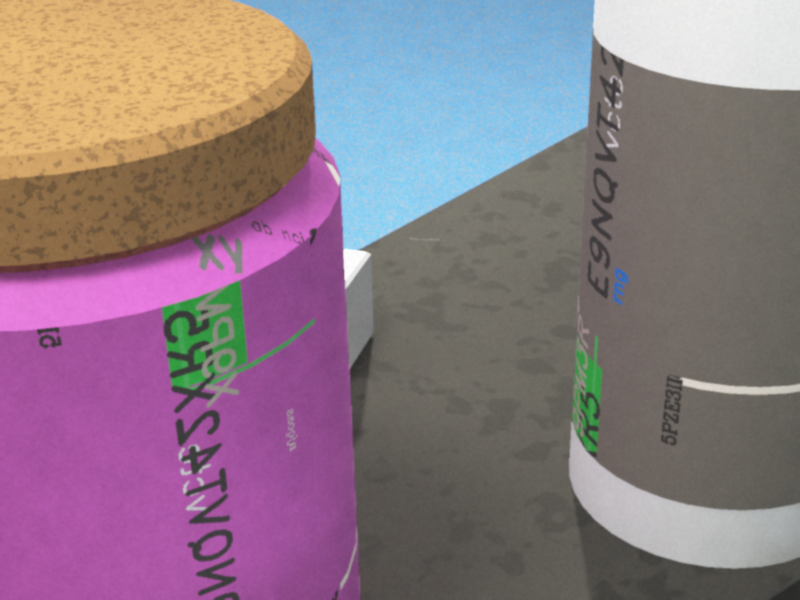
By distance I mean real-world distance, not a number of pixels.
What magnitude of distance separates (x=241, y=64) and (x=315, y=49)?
2.404 m

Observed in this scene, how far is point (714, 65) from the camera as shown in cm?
21.1

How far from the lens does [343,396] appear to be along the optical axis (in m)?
0.194

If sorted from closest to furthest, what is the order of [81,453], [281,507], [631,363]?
[81,453]
[281,507]
[631,363]

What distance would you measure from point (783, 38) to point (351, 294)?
0.142 m

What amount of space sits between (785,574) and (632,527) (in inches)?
1.24

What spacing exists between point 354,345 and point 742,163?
0.445ft

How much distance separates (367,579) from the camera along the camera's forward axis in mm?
259

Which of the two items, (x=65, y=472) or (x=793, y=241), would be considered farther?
(x=793, y=241)

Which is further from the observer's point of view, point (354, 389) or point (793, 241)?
point (354, 389)

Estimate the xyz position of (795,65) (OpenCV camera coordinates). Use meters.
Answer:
(0.064, -0.038, 0.208)

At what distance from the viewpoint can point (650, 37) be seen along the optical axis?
217 millimetres

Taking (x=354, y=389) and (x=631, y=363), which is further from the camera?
(x=354, y=389)

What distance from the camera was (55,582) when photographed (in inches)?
6.66

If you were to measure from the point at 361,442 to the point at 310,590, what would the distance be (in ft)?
0.351

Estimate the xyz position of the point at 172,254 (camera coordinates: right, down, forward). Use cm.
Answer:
(-2.8, -0.6, 15.7)

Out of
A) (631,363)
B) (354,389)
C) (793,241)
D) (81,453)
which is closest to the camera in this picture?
(81,453)

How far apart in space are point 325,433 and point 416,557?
8.6 centimetres

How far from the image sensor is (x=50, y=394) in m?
0.155

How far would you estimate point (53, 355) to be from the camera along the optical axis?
15.2 cm

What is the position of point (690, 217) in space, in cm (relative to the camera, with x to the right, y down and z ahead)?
(5.1, -1.5, 22.6)

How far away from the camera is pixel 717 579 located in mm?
257

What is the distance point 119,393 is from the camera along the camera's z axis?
0.516ft
